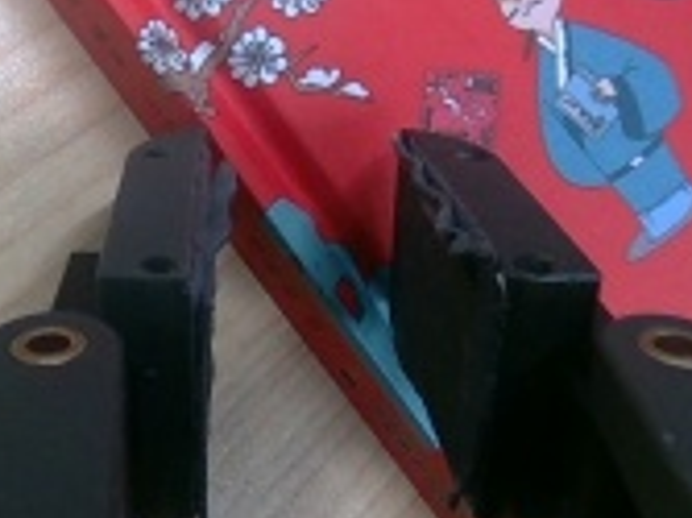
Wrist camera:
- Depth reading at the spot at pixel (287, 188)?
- Around 3.8 inches.
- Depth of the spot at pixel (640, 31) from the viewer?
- 4.8 inches from the camera.
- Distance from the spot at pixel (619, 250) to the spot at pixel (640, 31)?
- I'd say 1.1 inches.
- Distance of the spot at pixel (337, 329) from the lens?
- Somewhere near 4.0 inches.
